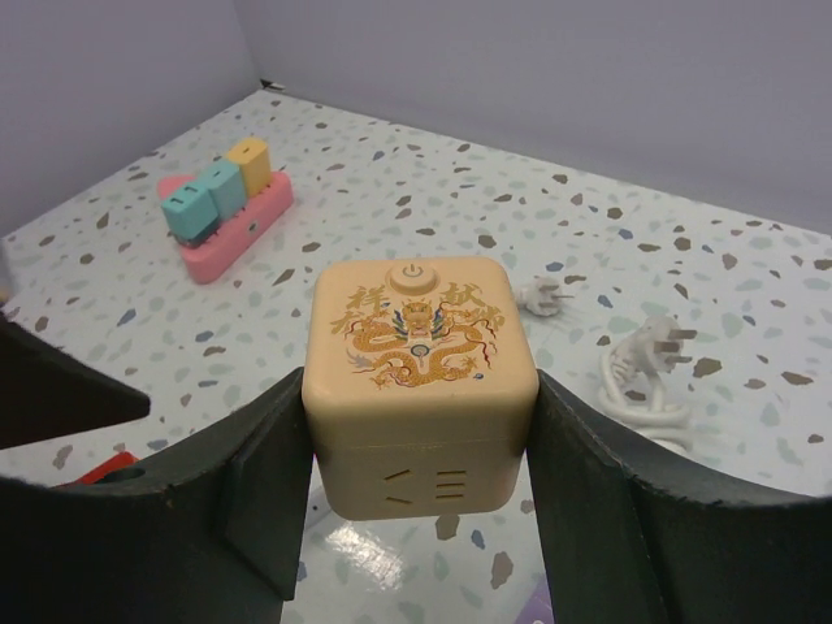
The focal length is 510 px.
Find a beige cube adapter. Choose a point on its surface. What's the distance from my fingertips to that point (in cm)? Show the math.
Where the fingertips would meet: at (421, 381), depth ≈ 14.9 cm
Beige cube adapter: at (420, 377), depth ≈ 11.7 cm
Forward = object depth − fingertip depth = 11.7 − 14.9 = -3.2 cm
Right of the fingertips ≈ 0.0 cm
Down from the fingertips ≈ -0.5 cm
Total distance = √(forward² + right² + down²) = √((-3.2)² + 0.0² + (-0.5)²) = 3.2 cm
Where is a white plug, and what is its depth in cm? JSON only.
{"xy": [648, 351], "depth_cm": 31.2}
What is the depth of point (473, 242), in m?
0.490
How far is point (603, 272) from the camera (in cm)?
44.5
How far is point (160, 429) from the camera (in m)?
0.383
